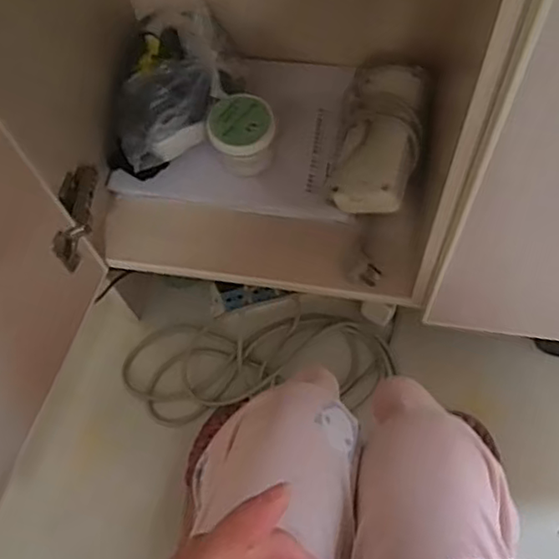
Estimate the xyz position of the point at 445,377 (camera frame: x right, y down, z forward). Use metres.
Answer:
(0.231, 0.134, 0.892)

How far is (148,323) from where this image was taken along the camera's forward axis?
0.950 meters

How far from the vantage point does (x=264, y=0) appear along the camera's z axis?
0.752 metres

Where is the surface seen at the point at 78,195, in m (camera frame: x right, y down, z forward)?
(-0.216, -0.092, 0.695)

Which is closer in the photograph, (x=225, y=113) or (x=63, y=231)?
(x=63, y=231)

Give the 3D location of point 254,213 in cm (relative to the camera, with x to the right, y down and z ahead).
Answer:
(-2.9, -7.9, 75.2)

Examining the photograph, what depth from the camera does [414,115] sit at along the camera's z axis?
705 millimetres

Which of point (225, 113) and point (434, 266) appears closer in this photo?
point (434, 266)

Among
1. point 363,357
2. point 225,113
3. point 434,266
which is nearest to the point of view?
point 434,266

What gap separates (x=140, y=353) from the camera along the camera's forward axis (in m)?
0.934

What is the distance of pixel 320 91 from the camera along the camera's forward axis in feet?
2.629

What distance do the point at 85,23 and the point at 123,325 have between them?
43.3cm

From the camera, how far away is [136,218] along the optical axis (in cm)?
78.9

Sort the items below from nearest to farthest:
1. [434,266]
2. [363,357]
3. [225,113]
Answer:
1. [434,266]
2. [225,113]
3. [363,357]

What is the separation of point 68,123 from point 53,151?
0.036m

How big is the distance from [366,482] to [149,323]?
1.855ft

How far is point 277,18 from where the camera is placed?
76.6cm

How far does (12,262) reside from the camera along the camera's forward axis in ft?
2.020

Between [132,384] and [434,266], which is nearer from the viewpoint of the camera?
[434,266]

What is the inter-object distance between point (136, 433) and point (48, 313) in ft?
1.074

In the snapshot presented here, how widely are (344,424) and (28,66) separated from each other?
0.453 m

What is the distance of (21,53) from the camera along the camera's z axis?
60.6 centimetres

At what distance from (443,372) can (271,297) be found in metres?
0.263
